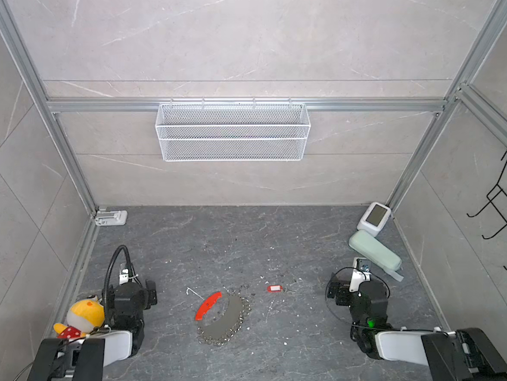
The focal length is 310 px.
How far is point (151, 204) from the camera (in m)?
1.269
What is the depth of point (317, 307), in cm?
96.8
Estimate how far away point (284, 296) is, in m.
0.991
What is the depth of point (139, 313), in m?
0.776
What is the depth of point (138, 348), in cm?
69.9
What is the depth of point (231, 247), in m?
1.114
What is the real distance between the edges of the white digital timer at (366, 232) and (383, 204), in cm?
14.9
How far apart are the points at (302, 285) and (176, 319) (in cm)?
41.0
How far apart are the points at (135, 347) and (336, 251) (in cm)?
74.0
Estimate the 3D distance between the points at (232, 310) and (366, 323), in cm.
38.3
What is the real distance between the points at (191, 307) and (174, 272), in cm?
13.9
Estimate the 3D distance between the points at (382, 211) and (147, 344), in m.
0.939
